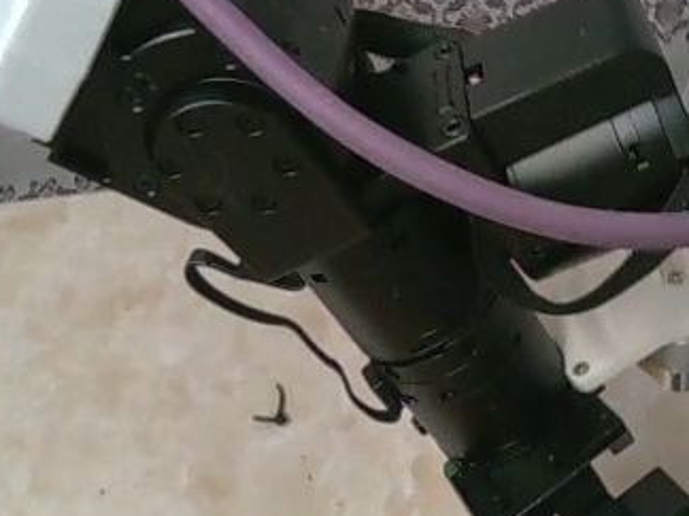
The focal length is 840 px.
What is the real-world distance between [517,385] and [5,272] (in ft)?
1.384

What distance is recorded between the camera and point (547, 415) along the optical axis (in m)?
0.283

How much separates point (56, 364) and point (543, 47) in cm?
39.8

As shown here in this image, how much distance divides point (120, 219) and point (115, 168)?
42.3cm

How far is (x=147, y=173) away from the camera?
211 millimetres

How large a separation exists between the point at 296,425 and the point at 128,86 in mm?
320

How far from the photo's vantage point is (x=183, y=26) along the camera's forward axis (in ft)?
0.618

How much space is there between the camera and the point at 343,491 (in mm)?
452

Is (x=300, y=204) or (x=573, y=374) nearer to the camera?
(x=300, y=204)

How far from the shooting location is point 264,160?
0.203m

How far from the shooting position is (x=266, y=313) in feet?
1.727

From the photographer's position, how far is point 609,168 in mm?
215

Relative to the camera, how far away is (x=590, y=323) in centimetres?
28.9

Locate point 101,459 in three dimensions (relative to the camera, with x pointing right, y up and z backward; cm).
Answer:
(-13.5, -11.3, -47.1)

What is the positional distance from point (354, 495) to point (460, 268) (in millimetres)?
239

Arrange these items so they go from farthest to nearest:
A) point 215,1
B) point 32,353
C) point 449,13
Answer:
point 449,13, point 32,353, point 215,1

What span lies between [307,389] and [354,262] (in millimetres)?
276

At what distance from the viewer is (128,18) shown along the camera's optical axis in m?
0.186

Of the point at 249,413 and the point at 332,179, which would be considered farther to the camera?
the point at 249,413

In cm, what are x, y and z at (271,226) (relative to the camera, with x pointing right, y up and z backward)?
(-1.8, 0.8, -21.7)

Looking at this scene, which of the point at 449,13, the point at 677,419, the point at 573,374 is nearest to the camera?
the point at 573,374

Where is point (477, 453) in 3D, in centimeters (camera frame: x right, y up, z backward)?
(4.7, -6.8, -28.6)

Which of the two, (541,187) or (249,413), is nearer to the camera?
(541,187)
